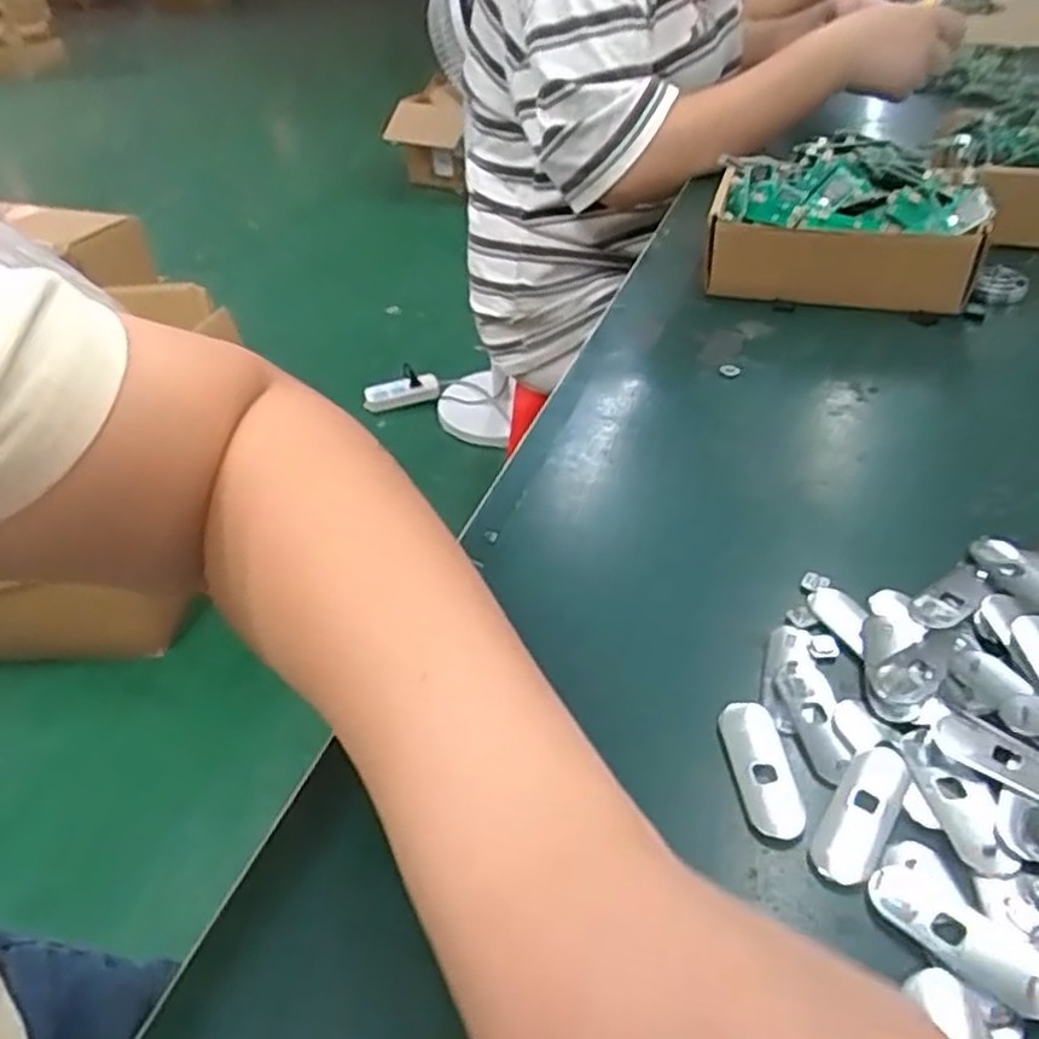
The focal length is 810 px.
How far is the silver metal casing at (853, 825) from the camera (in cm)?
25.5
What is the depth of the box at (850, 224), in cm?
55.5
